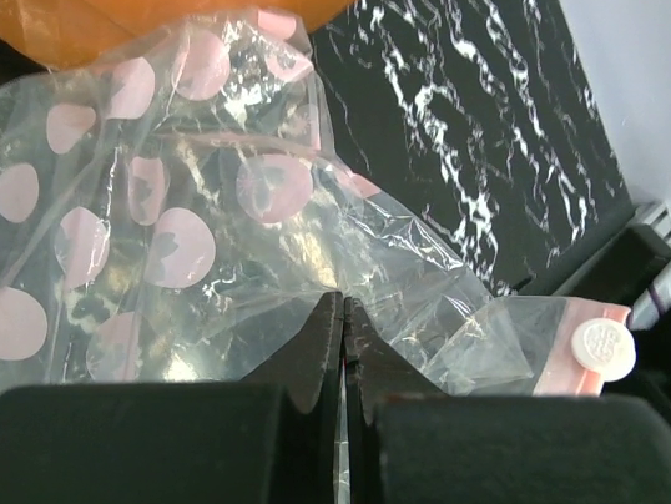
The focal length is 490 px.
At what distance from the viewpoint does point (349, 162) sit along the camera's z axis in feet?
1.25

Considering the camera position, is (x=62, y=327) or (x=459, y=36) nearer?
(x=62, y=327)

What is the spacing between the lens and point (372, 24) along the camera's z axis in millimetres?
401

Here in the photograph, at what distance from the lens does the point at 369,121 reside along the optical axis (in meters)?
0.39

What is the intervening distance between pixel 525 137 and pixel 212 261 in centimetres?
40.8

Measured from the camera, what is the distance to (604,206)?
557mm

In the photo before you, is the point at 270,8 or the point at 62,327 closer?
the point at 62,327

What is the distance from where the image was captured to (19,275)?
199 mm

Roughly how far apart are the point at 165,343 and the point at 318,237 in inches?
2.91

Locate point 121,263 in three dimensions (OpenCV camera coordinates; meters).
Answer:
(-0.085, 0.005, 0.196)

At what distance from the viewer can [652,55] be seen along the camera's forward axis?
542mm

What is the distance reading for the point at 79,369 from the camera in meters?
0.20

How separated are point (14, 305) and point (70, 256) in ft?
0.10

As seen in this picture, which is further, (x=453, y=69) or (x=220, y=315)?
(x=453, y=69)

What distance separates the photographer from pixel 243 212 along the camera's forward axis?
0.18m

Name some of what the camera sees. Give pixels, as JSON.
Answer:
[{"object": "zipper", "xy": [561, 374]}]

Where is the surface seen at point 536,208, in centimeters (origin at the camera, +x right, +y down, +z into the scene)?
(20.8, -4.4, 49.3)

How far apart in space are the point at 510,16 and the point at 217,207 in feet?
1.46
